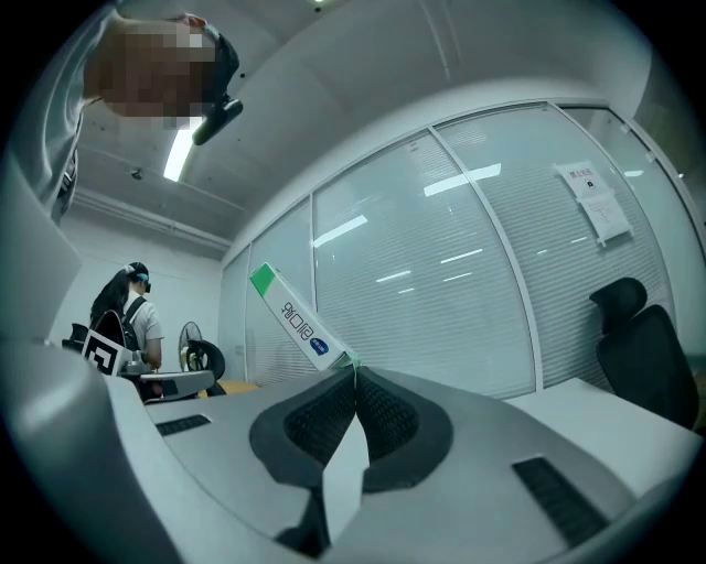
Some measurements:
Could you estimate how far point (399, 153) is from the camera?
Options: 1080 mm | 501 mm | 2329 mm
Answer: 1080 mm
Between point (362, 213) and point (339, 331), how far is it?
Options: 333 mm | 521 mm | 817 mm | 212 mm
Answer: 817 mm
Check whether point (502, 321) lies at a greater depth than point (478, 245).
Options: No | Yes
Answer: No
which one is more distant point (510, 292) or point (339, 331)
Options: point (510, 292) | point (339, 331)
Answer: point (339, 331)
Let me check the distance from point (510, 292) to point (399, 153).
Options: 1200 mm | 419 mm | 845 mm | 595 mm
Answer: 1200 mm
Camera distance of point (362, 213)?
Options: 2300 mm | 1130 mm
Answer: 1130 mm
Can you tell how far point (428, 177) is from the camera?
Options: 206 mm | 434 mm | 916 mm
Answer: 916 mm
